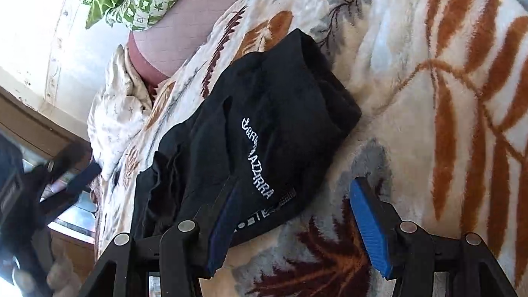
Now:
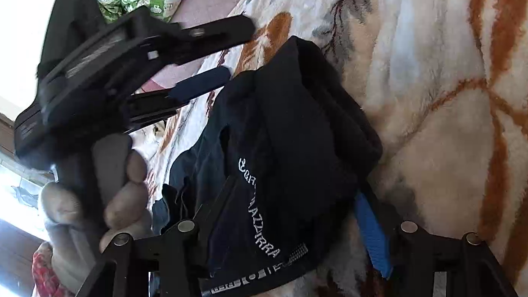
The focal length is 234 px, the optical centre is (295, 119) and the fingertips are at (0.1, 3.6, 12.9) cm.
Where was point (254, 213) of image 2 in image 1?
[253, 160]
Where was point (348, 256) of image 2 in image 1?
[327, 204]
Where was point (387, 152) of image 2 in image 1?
[364, 120]
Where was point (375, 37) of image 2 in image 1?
[362, 37]
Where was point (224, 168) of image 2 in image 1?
[225, 131]
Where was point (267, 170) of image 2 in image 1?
[267, 126]
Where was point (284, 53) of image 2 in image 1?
[288, 41]
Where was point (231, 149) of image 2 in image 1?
[234, 113]
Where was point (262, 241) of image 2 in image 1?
[260, 181]
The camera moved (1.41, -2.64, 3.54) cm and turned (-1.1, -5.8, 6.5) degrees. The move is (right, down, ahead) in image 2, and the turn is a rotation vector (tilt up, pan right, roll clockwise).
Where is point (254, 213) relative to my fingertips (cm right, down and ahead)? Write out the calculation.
Same point in image 1: (253, 160)
Lens distortion: too large to triangulate
Estimated depth ≈ 12.0 cm
Right of the camera ≈ -2.3 cm
Down from the camera ≈ 5.2 cm
Offset = (right, down, depth) - fingertips = (-2.3, 5.2, 12.0) - (0.1, 3.6, 12.9) = (-2.4, 1.6, -0.9) cm
Between the fingers? maybe
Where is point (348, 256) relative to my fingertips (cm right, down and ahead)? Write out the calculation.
Same point in image 1: (327, 204)
Lens distortion: too large to triangulate
Estimated depth ≈ 11.1 cm
Right of the camera ≈ 2.9 cm
Down from the camera ≈ 7.6 cm
Offset = (right, down, depth) - fingertips = (2.9, 7.6, 11.1) - (0.1, 3.6, 12.9) = (2.8, 4.0, -1.8) cm
Between the fingers? no
